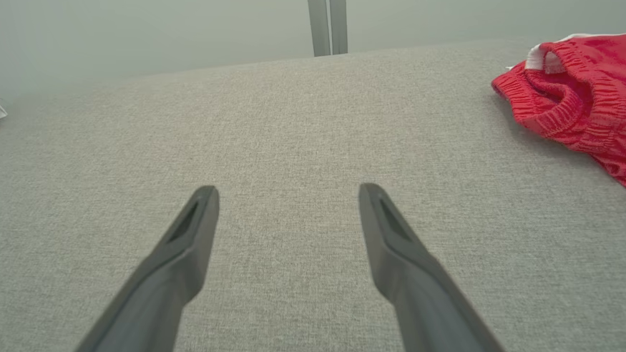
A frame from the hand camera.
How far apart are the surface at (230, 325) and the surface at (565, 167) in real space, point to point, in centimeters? 24.7 centimeters.
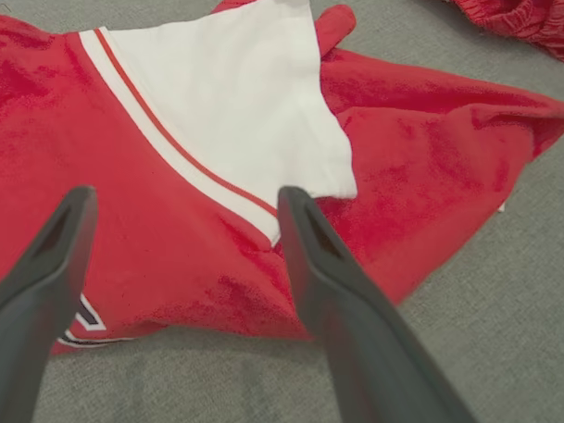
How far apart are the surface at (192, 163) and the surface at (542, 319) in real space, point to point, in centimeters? 18.8 centimeters.
